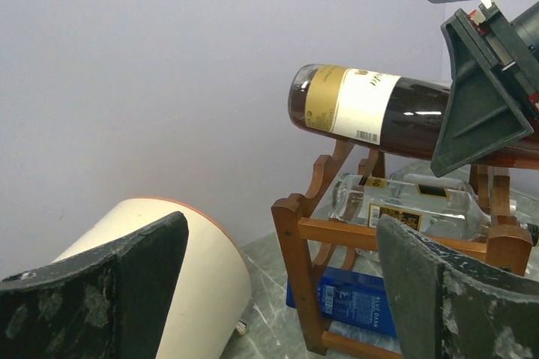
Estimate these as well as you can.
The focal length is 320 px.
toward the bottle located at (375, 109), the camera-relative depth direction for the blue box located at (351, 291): closer
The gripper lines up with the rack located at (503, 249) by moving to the right.
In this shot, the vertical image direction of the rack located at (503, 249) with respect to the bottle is down.
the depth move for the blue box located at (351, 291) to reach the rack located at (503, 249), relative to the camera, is closer
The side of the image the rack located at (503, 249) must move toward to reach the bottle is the left.
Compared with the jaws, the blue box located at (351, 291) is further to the right in the image.
